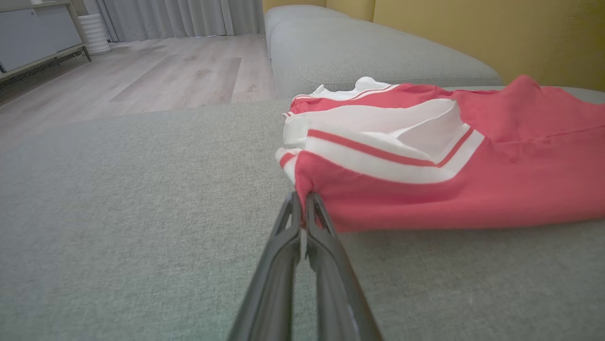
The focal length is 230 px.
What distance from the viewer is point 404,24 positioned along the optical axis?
105.2 centimetres

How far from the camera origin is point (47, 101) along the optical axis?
137.5 cm

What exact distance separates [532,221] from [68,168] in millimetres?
367

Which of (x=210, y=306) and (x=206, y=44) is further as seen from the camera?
(x=206, y=44)

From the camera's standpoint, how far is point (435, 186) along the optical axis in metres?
0.134

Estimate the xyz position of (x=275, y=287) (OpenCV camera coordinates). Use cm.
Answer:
(-0.7, 2.9, 6.2)

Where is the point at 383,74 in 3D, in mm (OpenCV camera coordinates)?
(186, -243, 525)

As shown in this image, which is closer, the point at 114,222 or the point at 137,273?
the point at 137,273

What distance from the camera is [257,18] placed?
9.931 ft

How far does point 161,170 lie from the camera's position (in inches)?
7.58

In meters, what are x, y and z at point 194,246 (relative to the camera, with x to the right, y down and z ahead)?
(-0.064, 0.039, 0.136)

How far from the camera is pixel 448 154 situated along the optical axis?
16.4cm

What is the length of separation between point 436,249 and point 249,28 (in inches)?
146.04

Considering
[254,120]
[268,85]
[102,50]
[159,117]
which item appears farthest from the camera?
[102,50]

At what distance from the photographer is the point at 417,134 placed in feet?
0.518

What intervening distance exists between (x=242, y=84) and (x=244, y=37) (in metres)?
1.826

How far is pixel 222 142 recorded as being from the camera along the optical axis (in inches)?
8.79

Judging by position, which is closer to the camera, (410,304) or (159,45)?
(410,304)

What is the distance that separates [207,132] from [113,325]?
18.2 cm

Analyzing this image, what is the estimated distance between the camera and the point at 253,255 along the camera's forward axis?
0.131 meters

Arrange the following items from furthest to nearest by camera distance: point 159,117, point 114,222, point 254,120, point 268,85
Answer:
point 268,85 > point 159,117 > point 254,120 > point 114,222

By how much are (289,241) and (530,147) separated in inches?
9.13

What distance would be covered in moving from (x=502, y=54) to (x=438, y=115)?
2.316ft
